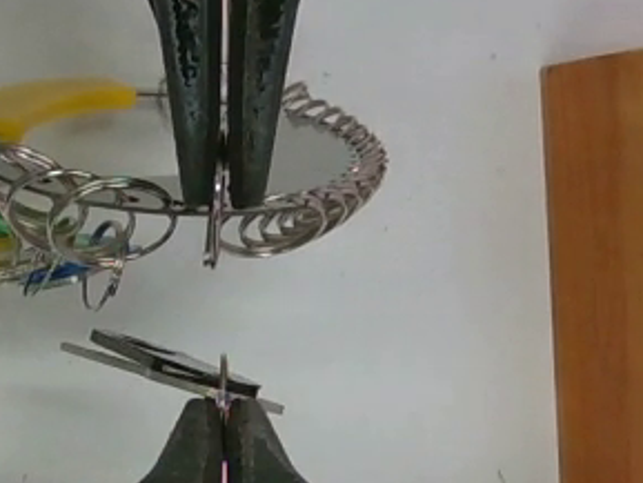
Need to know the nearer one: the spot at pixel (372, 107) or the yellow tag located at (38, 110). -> That would be the yellow tag located at (38, 110).
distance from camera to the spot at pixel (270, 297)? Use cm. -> About 28.6 cm from the camera.
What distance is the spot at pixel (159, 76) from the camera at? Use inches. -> That's 10.2 in.
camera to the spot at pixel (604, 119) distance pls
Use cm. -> 34.0 cm from the camera.
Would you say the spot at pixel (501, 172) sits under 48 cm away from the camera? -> yes
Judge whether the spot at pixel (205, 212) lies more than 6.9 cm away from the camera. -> yes
